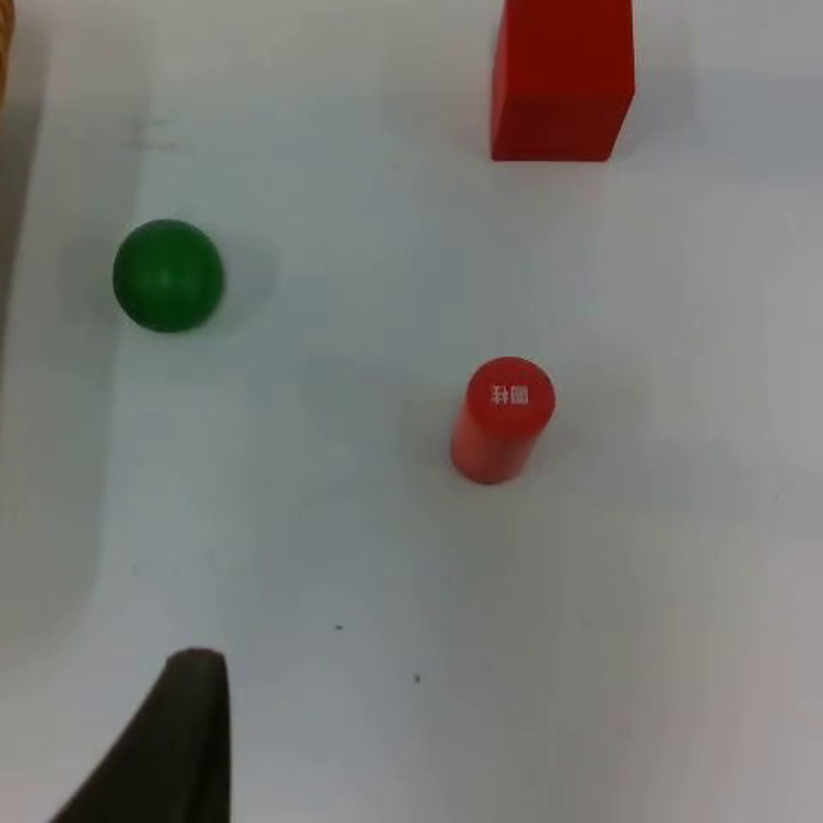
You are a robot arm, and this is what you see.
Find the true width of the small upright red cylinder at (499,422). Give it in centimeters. 2.7 cm wide.
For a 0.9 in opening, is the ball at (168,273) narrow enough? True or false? false
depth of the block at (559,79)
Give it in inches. Close to 15.5 in.
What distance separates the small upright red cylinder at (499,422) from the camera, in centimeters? 33.9 cm or so.
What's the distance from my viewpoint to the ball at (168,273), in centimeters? About 39.6 cm from the camera.
